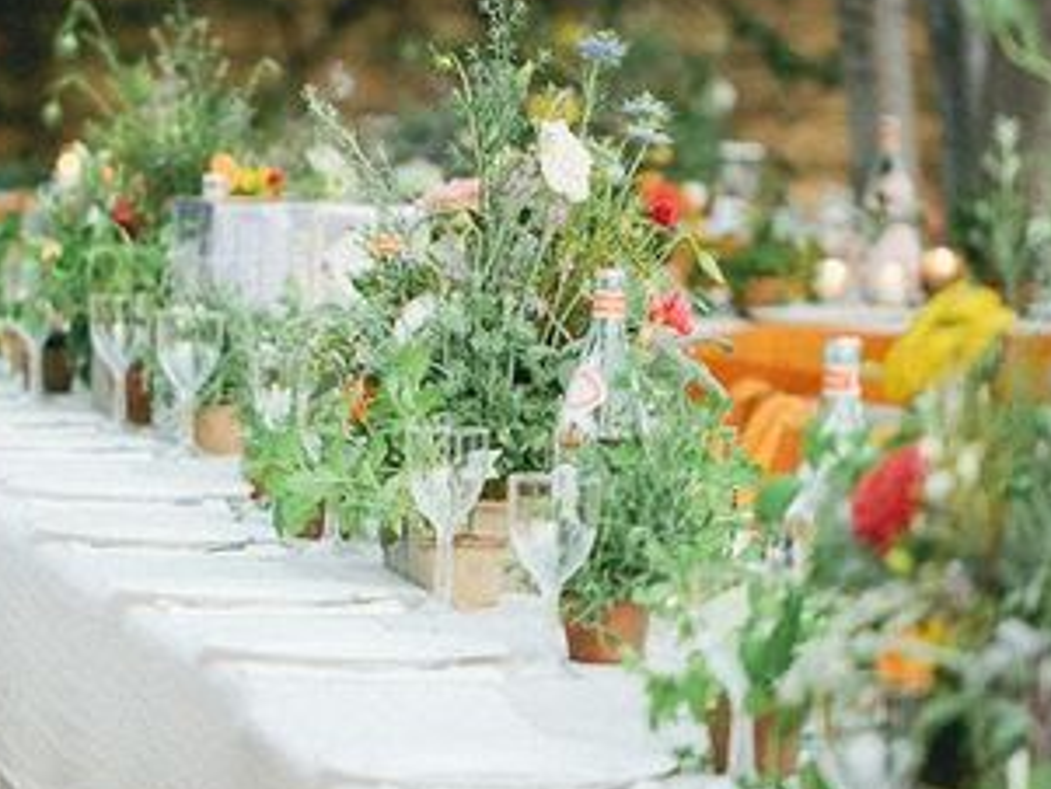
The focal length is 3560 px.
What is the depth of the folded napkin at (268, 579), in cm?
387.3
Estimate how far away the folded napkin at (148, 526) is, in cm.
429.7
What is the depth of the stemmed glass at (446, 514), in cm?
371.1
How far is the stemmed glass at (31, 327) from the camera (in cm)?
578.5
